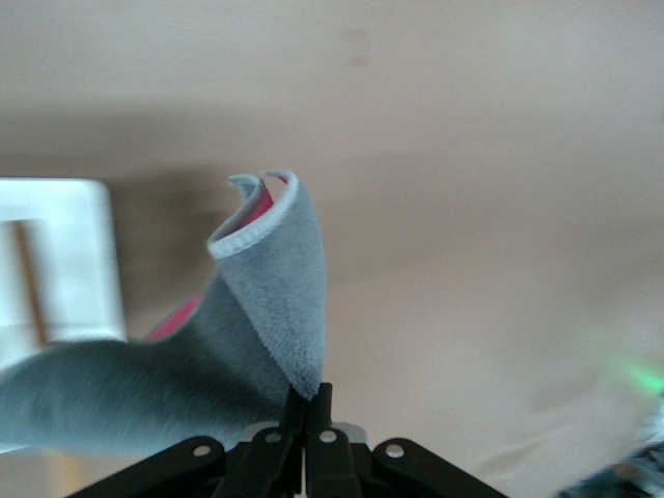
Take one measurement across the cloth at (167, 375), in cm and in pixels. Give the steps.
Real span ≈ 12.3 cm
Opposite edges: (79, 451), (321, 244)
Span in the image = sqrt((321 - 79)^2 + (451 - 244)^2) = 318 px
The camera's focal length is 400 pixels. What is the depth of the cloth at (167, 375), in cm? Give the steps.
Depth = focal length * real span / span in the image = 400 * 12.3 / 318 = 15.5 cm
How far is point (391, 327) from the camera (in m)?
0.486
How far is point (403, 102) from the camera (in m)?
0.375
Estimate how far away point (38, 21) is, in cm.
24.9
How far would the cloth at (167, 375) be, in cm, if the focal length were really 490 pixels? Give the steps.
Depth = focal length * real span / span in the image = 490 * 12.3 / 318 = 19.0 cm
